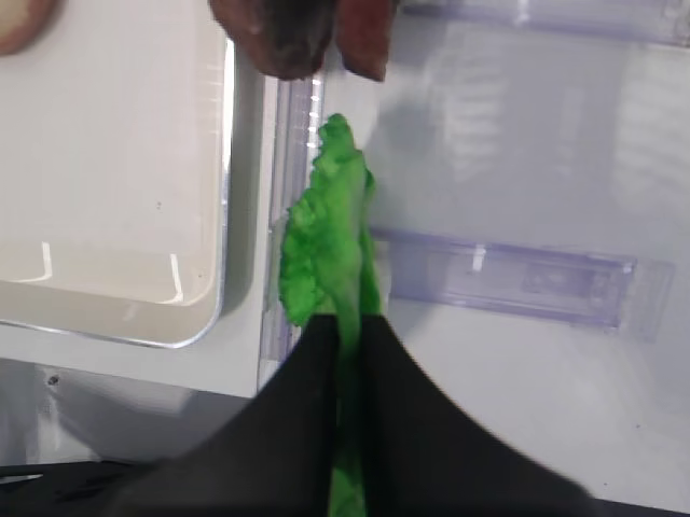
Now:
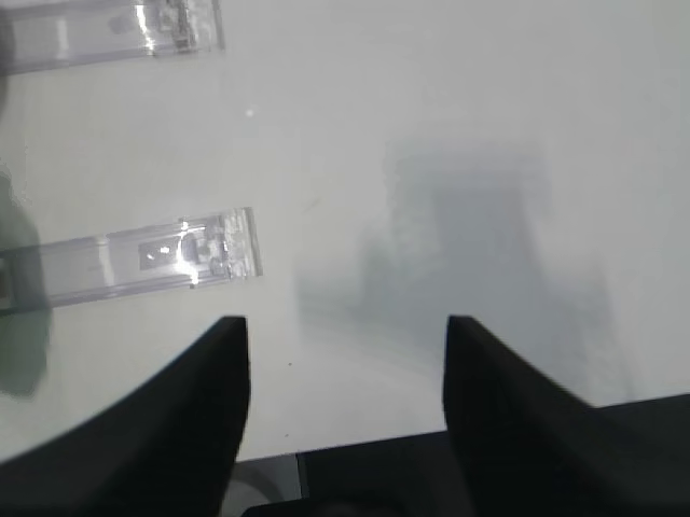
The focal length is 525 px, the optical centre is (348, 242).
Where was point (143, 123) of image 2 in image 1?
[595, 130]
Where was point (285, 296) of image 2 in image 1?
[664, 365]
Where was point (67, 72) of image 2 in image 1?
[529, 40]
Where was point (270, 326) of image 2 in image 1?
[633, 388]
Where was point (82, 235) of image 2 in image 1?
[473, 237]
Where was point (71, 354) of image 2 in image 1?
[419, 349]
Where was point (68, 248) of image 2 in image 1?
[453, 246]
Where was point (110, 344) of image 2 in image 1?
[461, 351]
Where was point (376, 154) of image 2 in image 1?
out of view
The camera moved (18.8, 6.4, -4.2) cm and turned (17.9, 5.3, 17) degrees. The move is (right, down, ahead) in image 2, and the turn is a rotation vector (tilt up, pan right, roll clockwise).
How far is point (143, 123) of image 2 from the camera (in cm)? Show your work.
In image 1: (595, 130)
Lens distortion: small
Without the rotation = (595, 130) rotated by (-17.9, -5.3, -17) degrees = (514, 239)
Parallax in x = 514 − 143 = 371 px
Pixels from centre = 514 − 348 = 166 px
Depth = (focal length × move right − pixels from centre × move ahead) ÷ parallax = (525 × 18.8 − 166 × (-4.2)) ÷ 371 = (9870 − (-697.2)) ÷ 371 = 10567.2 ÷ 371 = 28.5 cm
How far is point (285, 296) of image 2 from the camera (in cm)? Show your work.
In image 1: (664, 365)
Lens distortion: small
Without the rotation = (664, 365) rotated by (-17.9, -5.3, -17) degrees = (676, 441)
Parallax in x = 676 − 285 = 391 px
Pixels from centre = 676 − 348 = 328 px
Depth = (focal length × move right − pixels from centre × move ahead) ÷ parallax = (525 × 18.8 − 328 × (-4.2)) ÷ 391 = (9870 − (-1377.6)) ÷ 391 = 11247.6 ÷ 391 = 28.8 cm
